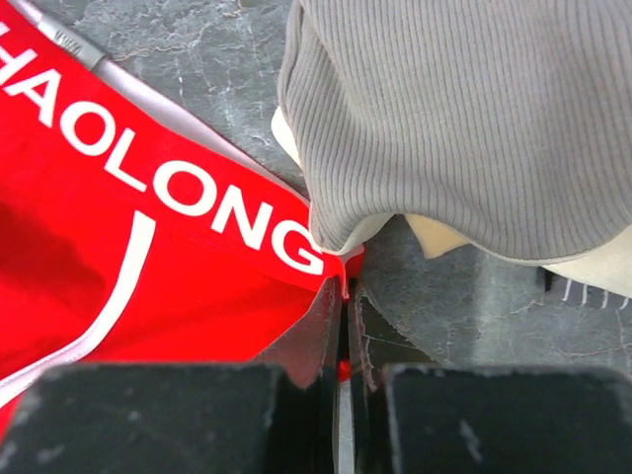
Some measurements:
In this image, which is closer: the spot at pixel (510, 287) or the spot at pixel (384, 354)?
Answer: spot at pixel (384, 354)
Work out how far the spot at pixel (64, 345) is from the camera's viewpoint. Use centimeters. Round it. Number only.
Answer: 18
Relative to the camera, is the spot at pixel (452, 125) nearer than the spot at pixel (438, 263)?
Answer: Yes
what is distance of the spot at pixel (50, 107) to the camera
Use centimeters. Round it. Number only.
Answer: 17
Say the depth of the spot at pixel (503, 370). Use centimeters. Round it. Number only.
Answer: 3
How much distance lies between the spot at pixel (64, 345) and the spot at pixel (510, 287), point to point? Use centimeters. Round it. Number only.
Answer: 17
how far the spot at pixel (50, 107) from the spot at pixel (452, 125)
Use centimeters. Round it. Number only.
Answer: 16
